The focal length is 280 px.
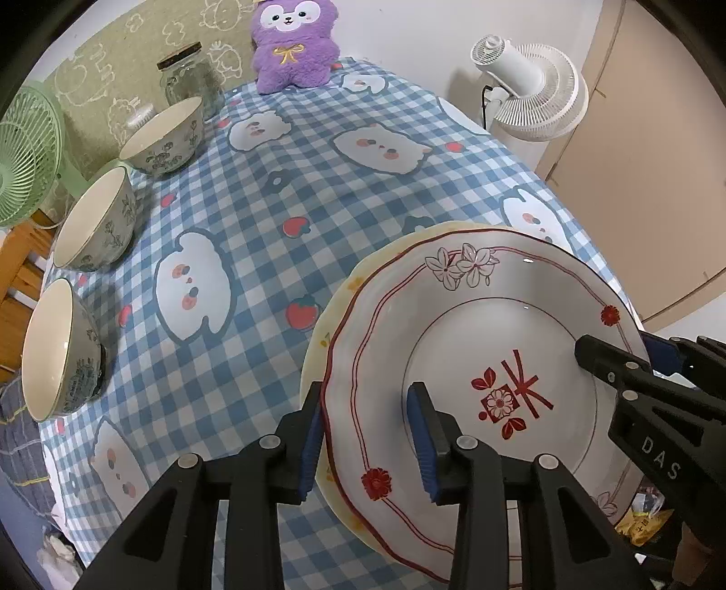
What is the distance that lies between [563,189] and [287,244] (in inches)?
49.68

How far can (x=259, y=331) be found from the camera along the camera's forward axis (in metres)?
0.183

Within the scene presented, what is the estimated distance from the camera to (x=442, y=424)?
0.088 meters

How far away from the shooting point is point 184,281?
0.655 ft

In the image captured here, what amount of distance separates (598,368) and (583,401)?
24 millimetres

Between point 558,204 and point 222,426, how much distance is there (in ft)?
1.185

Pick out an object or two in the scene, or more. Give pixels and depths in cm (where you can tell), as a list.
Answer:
- glass jar [188, 76]
- cream plate [348, 291]
- green fan [22, 154]
- white fan [531, 95]
- blue checked cloth [282, 199]: 22.6 cm
- purple plush toy [289, 40]

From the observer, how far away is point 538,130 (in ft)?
1.360

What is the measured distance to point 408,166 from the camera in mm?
236

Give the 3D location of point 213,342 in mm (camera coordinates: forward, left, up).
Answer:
(181, 111, -19)

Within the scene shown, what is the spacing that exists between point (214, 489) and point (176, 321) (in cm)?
17.3

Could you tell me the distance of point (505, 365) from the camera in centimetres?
13.0

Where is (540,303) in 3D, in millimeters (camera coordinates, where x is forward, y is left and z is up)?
(137, -100, 8)

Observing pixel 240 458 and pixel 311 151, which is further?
pixel 311 151

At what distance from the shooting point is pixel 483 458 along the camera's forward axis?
0.220 ft

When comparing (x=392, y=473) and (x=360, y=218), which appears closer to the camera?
(x=392, y=473)

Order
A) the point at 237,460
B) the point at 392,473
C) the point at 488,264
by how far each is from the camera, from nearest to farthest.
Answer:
the point at 237,460 < the point at 392,473 < the point at 488,264

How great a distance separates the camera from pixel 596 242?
2.849 ft
